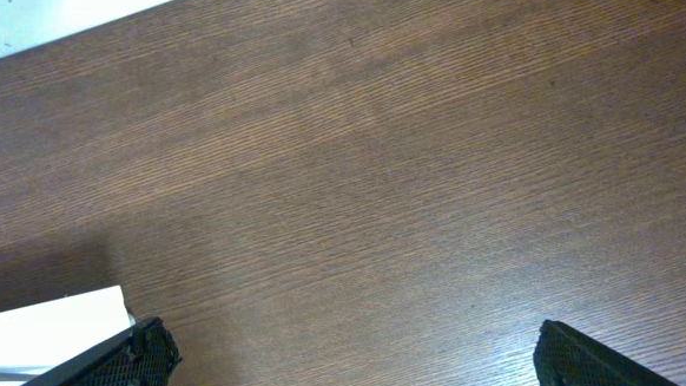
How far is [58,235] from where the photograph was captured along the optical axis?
32.2cm

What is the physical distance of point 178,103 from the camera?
1.044ft

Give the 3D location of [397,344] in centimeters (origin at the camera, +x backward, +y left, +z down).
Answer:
(-29.9, -4.3, 11.9)

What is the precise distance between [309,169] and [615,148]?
0.788 feet

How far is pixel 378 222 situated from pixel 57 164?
0.899 feet

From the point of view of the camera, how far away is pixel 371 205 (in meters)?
0.304

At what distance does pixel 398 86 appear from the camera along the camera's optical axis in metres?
0.305

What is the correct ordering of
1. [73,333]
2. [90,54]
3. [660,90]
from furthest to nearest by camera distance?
[90,54] → [660,90] → [73,333]

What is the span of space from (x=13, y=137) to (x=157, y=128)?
4.98 inches

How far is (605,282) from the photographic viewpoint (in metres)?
0.287

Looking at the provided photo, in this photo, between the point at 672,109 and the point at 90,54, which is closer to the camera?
the point at 672,109

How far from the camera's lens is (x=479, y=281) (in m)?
0.295

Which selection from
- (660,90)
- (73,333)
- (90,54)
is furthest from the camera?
(90,54)

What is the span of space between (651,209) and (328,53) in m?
0.280

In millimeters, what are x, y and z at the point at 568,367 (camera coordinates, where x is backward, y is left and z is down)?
(-79, -48, 37)

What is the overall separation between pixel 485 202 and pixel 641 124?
0.443 ft

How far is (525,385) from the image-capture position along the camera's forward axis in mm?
290

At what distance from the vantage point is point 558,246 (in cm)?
29.1

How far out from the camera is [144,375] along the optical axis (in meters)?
0.083

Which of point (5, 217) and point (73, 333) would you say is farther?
point (5, 217)

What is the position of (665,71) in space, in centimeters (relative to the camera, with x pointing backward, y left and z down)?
(-29.0, -25.0, -9.4)

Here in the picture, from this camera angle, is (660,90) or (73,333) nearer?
(73,333)

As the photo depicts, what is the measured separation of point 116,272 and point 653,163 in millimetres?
438
